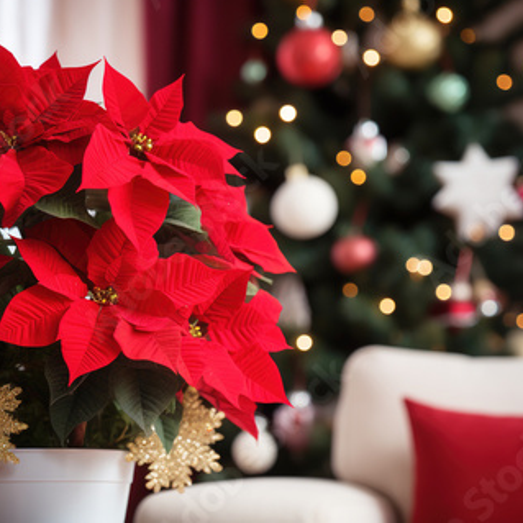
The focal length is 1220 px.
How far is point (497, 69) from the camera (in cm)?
158.7
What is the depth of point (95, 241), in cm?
78.9
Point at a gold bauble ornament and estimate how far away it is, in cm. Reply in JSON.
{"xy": [412, 38], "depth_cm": 154.3}
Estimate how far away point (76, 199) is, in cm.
79.5
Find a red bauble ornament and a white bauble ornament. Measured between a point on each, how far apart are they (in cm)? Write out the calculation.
Red bauble ornament: pixel (309, 58), depth ≈ 153.0 cm
White bauble ornament: pixel (304, 205), depth ≈ 147.6 cm
Gap in the image plane ≈ 18.8 cm
Depth gap = 153.0 - 147.6 = 5.4 cm
Distance = √(gap in the image plane² + depth gap²) = √(18.8² + 5.4²) = 19.6 cm
